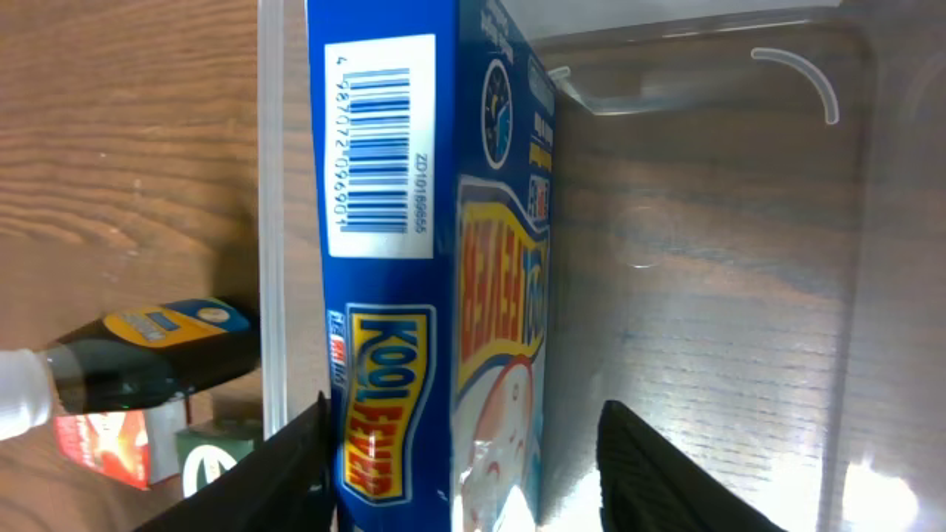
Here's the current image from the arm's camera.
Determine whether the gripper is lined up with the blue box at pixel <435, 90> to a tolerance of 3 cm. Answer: Nope
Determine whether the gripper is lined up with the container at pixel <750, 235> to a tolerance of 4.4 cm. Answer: Nope
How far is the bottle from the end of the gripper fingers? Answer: 16.2 cm
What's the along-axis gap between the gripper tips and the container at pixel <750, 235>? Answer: 6.6 cm
